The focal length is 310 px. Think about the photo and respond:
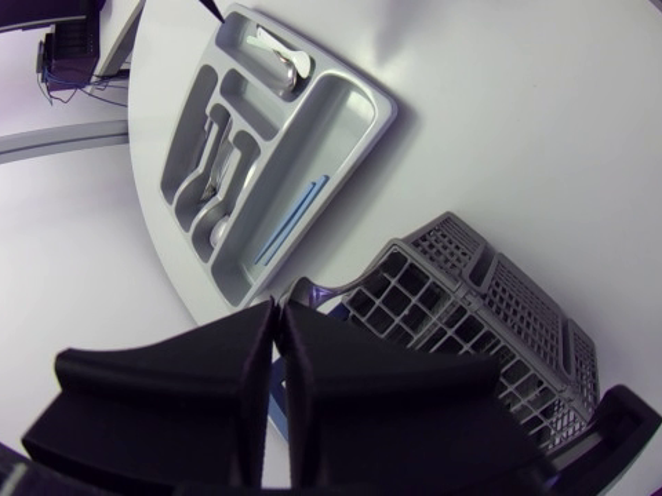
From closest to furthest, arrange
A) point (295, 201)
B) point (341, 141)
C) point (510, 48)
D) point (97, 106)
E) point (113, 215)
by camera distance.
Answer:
point (510, 48), point (341, 141), point (295, 201), point (113, 215), point (97, 106)

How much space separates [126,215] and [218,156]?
22.38 inches

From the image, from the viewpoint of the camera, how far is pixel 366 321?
209 millimetres

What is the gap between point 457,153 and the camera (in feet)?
0.84

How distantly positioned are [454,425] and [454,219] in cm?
24.2

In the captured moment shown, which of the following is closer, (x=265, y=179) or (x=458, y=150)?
(x=458, y=150)

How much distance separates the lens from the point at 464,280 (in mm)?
179

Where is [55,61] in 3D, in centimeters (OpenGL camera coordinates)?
(-93.3, 65.2, -61.8)

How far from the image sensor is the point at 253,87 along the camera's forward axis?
0.36 meters

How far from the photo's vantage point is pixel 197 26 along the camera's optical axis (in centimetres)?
40.3

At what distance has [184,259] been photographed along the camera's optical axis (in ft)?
2.06

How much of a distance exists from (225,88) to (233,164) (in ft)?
0.34

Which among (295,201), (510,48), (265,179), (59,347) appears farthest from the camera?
(59,347)

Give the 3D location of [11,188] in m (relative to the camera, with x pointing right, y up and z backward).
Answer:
(-1.001, 0.172, -0.586)

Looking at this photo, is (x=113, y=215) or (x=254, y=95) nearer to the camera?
(x=254, y=95)

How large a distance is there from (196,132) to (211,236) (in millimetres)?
173

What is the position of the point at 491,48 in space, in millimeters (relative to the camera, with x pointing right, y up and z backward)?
(147, 162, -202)

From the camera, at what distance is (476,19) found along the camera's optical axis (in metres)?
0.20

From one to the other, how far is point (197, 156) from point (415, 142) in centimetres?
37.2

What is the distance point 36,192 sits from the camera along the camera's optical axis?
0.64 metres

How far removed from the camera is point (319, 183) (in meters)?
0.35

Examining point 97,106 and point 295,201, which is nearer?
point 295,201

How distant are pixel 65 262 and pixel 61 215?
18.5cm
